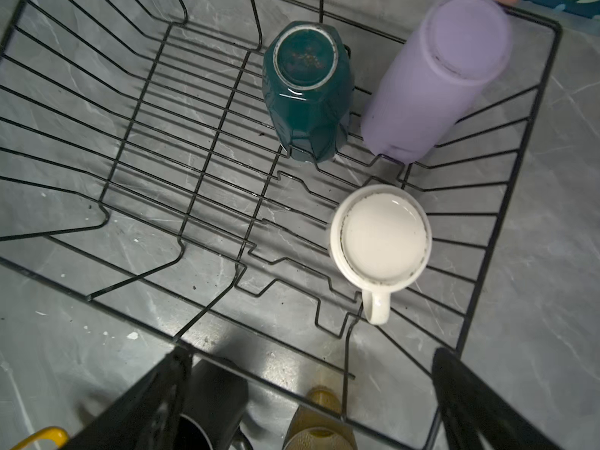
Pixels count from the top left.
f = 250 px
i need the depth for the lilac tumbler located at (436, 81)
17 cm
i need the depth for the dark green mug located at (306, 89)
18 cm
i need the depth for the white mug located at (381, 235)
20 cm
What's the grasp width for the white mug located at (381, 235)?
8 cm
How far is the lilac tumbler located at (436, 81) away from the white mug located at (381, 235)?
11 cm
